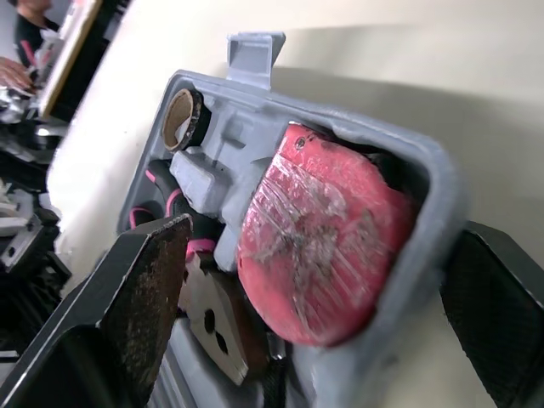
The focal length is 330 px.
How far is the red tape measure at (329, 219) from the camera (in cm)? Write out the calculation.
Physical size ≈ 5.7 cm
Edge pixels: (274, 331), (362, 154)
Apparent size = √((362 − 274)² + (331 − 154)²) = 198 px
Distance = focal length × physical size / apparent size = 330 × 5.7 / 198 = 9.5 cm
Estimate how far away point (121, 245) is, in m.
0.070
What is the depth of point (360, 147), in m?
0.099
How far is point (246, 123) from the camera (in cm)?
14.7
